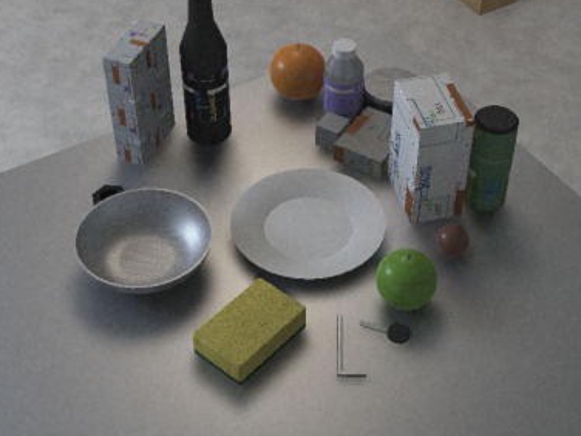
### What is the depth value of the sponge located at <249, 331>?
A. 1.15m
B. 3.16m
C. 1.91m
A

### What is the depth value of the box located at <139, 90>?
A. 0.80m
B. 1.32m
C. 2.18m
B

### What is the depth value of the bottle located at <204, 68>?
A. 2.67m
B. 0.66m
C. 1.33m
C

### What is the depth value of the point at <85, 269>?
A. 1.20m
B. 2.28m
A

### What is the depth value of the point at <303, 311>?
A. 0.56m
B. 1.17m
B

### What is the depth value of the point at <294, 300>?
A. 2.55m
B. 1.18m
B

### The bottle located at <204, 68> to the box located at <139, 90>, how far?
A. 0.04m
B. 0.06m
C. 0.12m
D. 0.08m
D

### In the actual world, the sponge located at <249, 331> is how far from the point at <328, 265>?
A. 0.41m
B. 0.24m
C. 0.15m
C

